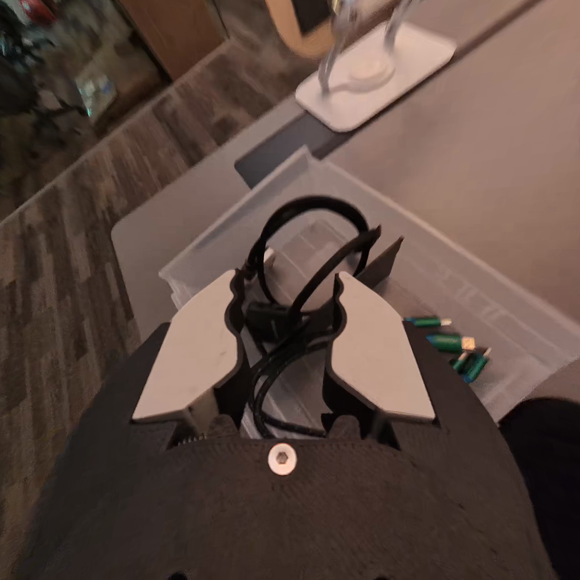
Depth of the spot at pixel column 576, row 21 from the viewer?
about 340mm

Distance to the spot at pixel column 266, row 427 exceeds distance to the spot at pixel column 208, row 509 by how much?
about 152mm

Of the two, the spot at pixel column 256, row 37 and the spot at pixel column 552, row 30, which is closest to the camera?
the spot at pixel column 552, row 30

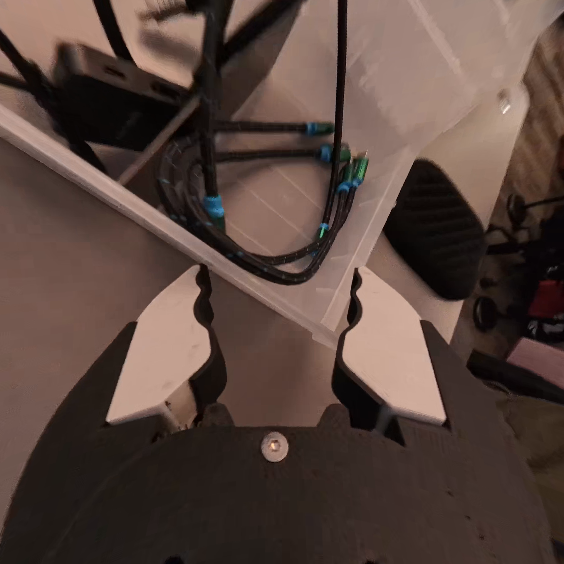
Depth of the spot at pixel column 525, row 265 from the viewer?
about 1837mm

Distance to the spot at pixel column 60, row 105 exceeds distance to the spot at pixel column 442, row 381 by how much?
about 46mm

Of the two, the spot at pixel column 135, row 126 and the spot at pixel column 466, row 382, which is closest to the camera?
the spot at pixel column 466, row 382

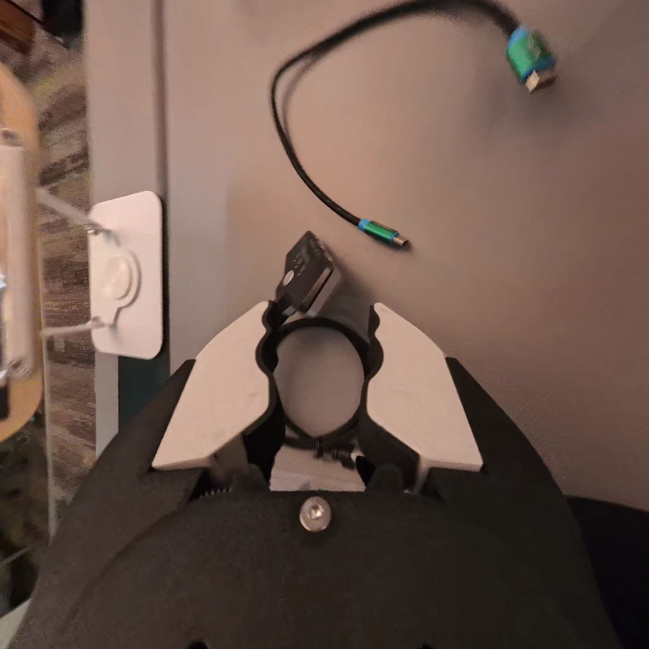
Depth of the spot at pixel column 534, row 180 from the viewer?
about 192mm

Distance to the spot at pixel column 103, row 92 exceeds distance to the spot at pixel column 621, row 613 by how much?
about 230mm

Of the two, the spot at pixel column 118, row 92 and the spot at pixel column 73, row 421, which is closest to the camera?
the spot at pixel column 118, row 92

